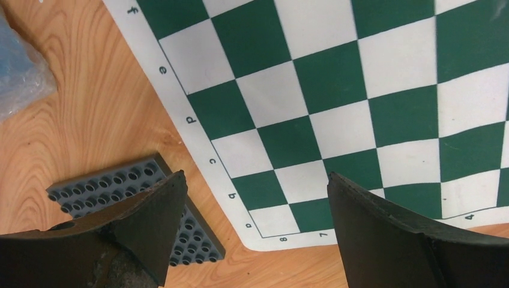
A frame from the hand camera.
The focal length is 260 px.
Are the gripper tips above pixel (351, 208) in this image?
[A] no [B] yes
[B] yes
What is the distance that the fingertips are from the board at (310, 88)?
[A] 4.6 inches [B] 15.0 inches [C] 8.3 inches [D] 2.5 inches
[D] 2.5 inches
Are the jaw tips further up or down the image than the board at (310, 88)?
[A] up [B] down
[B] down
